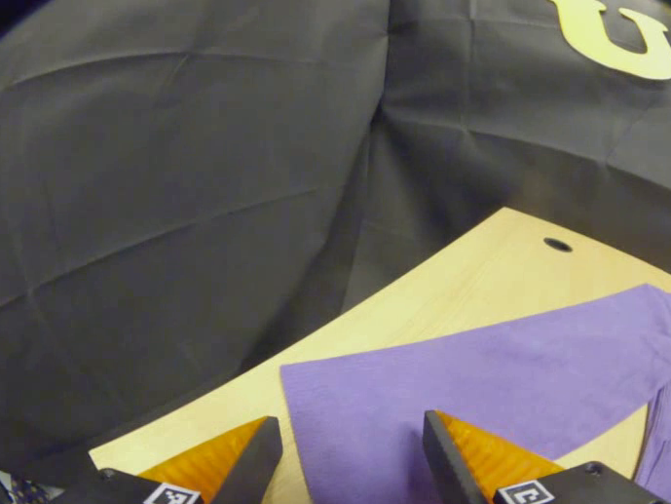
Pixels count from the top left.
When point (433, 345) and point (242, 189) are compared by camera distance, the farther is point (242, 189).
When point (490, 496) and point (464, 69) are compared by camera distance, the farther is point (464, 69).
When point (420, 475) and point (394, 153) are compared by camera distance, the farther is point (394, 153).
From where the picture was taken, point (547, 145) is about 22.3 inches away.
